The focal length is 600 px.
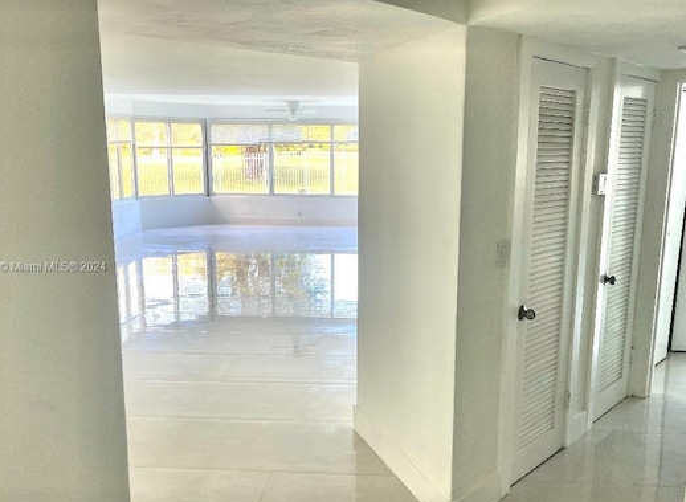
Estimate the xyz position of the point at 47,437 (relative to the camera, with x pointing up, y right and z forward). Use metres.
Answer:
(-0.40, -0.64, 1.29)

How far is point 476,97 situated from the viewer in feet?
7.43

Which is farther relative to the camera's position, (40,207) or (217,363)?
(217,363)

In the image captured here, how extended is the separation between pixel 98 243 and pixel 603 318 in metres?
2.89

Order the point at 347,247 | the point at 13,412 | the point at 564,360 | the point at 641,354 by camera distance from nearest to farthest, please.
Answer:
the point at 13,412 → the point at 564,360 → the point at 641,354 → the point at 347,247

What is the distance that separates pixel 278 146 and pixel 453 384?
33.6ft

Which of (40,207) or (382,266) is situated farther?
(382,266)

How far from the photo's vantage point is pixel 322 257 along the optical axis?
8589 mm

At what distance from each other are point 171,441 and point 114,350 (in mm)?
1958

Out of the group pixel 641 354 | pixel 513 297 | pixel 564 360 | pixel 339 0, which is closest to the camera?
pixel 339 0

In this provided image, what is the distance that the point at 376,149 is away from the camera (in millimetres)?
2942

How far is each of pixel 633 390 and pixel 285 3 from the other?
3293 mm

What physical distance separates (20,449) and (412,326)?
1.78 meters

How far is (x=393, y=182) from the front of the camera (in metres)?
2.79

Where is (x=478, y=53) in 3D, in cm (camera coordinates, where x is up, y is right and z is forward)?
(74, 51, 224)

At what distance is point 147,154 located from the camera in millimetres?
11383

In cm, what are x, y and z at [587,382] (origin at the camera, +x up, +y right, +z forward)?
(-73, 136, 328)

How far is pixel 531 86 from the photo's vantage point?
8.19 ft

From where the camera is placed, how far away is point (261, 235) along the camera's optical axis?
10825mm

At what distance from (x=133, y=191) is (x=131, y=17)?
9.54m

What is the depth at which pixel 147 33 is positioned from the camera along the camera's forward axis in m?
2.37

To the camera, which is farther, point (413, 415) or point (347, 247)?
point (347, 247)

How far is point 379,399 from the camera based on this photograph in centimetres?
309
